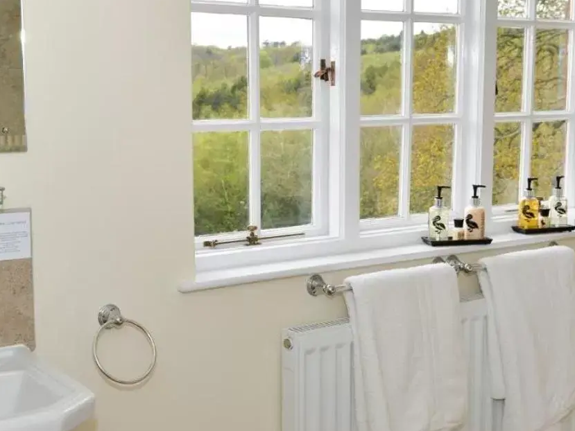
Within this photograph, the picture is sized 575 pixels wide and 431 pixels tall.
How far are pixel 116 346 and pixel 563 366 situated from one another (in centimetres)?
145

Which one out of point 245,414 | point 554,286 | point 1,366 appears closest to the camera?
point 1,366

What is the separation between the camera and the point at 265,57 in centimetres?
253

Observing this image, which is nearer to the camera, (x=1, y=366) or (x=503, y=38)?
(x=1, y=366)

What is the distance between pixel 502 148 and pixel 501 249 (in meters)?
0.39

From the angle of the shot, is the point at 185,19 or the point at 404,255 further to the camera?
the point at 404,255

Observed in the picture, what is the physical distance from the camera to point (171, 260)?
220cm

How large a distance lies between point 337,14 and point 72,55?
2.97 ft

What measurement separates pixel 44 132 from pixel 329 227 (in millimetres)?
1015

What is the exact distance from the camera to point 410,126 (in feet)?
9.35

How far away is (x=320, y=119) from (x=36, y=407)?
1253 mm

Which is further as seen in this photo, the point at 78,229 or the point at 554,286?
the point at 554,286

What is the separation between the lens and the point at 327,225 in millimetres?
2703

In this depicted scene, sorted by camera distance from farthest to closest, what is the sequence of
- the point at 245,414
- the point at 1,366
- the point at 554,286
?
the point at 554,286 > the point at 245,414 > the point at 1,366

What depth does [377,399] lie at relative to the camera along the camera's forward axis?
2.43 meters

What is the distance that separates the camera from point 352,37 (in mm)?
2625

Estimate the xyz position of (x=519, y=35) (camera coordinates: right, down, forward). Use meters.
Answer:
(0.77, -0.60, 3.13)

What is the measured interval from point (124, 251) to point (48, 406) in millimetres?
534

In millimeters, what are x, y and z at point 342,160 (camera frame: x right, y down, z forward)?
(157, -159, 2646)

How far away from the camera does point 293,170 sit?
2.63 m

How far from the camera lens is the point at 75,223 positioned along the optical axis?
203 cm

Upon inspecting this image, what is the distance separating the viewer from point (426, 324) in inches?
99.6

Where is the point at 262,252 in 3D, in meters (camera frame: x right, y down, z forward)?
(-0.07, 0.10, 2.50)
